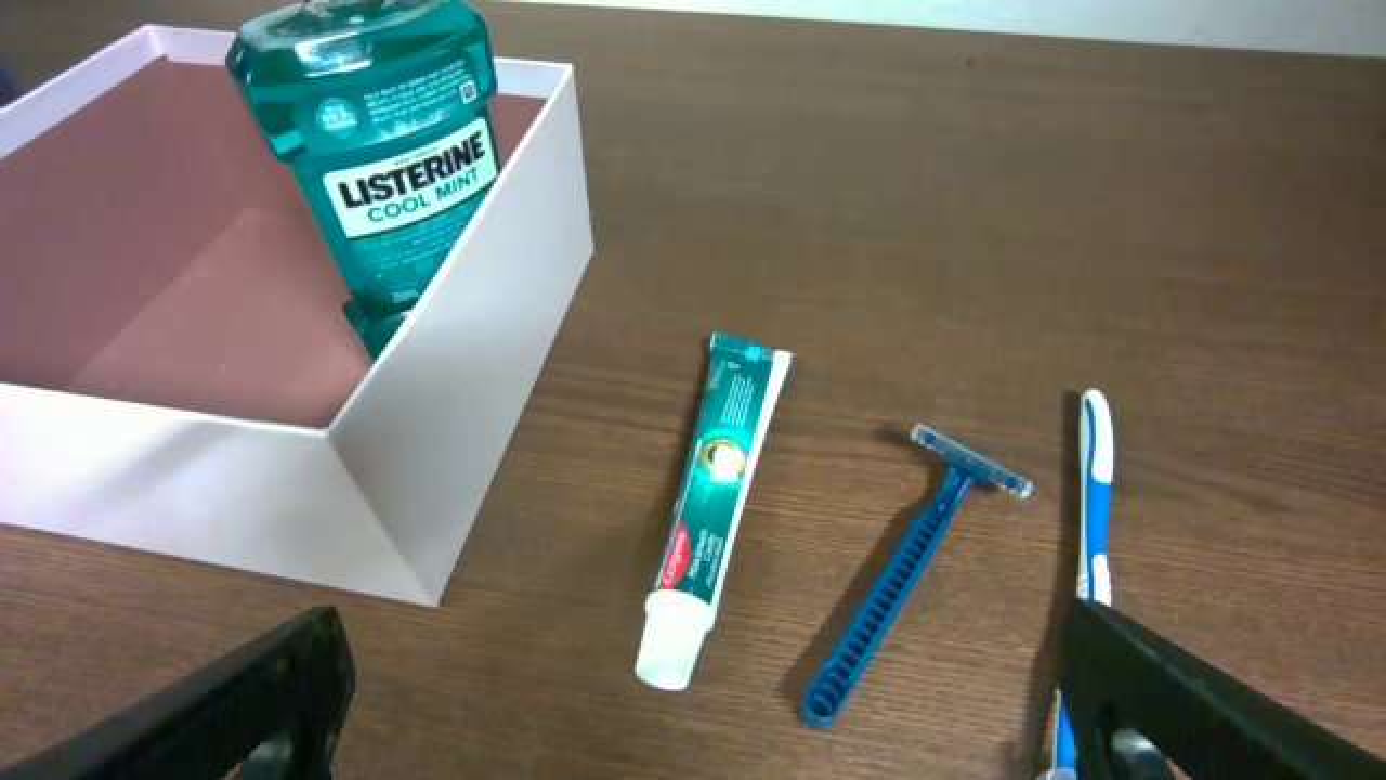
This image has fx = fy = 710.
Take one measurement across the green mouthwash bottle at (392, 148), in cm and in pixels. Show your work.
True size: about 6.5 cm
Edges: (303, 192), (486, 103)
Apparent size = sqrt((486 - 303)^2 + (192 - 103)^2) = 203 px
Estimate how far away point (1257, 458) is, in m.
0.270
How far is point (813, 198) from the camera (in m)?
0.386
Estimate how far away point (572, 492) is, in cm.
25.7
